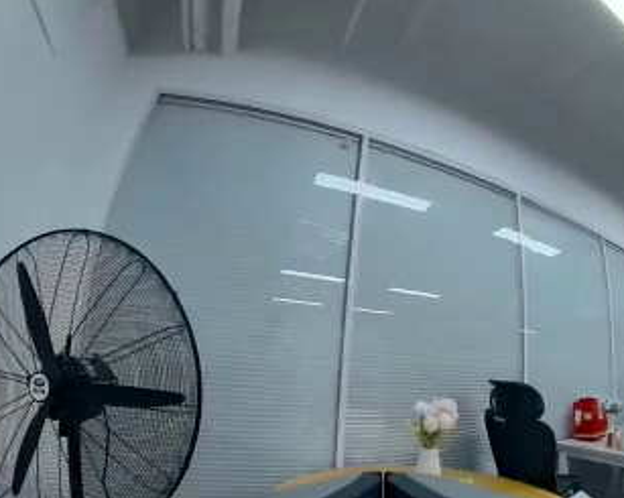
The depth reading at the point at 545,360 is 1.5 m.
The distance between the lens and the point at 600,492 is 1.1 m.
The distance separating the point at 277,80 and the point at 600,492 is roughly 3.6 m.
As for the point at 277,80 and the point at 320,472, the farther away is the point at 277,80.
